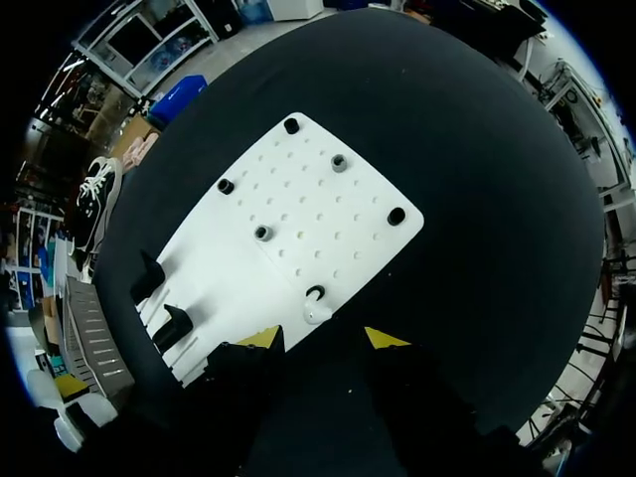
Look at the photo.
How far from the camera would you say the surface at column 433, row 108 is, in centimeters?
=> 16 centimeters.
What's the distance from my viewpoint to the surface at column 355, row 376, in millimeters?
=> 148 millimeters.
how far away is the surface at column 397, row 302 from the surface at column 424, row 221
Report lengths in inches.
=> 3 inches.
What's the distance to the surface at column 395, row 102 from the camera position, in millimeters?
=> 167 millimeters.
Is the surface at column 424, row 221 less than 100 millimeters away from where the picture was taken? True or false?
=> False.
